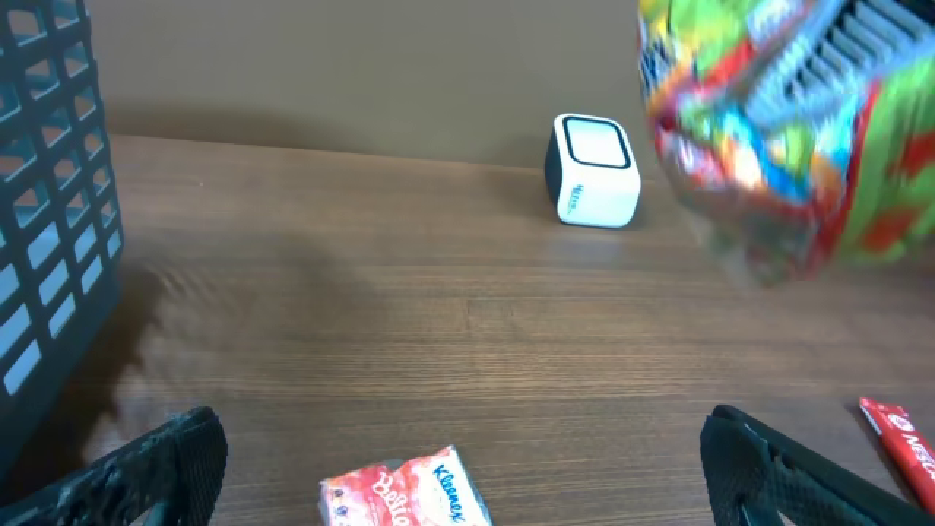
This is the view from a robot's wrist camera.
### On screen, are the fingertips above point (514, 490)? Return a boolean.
true

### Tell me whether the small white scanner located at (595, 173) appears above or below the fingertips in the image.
above

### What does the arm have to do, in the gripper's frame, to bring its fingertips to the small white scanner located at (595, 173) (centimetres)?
13.4cm right, 6.3cm down, 42.5cm forward

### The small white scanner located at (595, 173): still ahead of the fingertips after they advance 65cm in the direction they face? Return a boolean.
false

